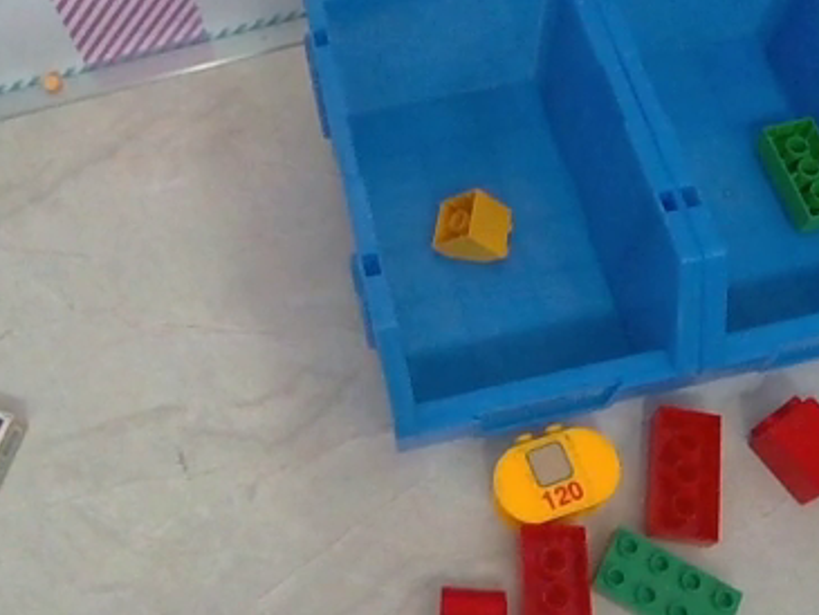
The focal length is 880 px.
I'm teleoperating. How do I nudge the gripper in its own frame to get to the long green lego @ <651, 582>? 12.7 cm to the right / 27.3 cm down / 23.1 cm forward.
I'm teleoperating. How do I nudge the gripper in its own frame to get to the red lego @ <557, 604>? 8.1 cm to the right / 28.1 cm down / 22.6 cm forward.
Along the line the hand is pointing, how far ahead of the fingertips does the blue tray @ <595, 81> lie? Around 38.1 cm.
hmm, the blue tray @ <595, 81>... left of my hand or right? Right.
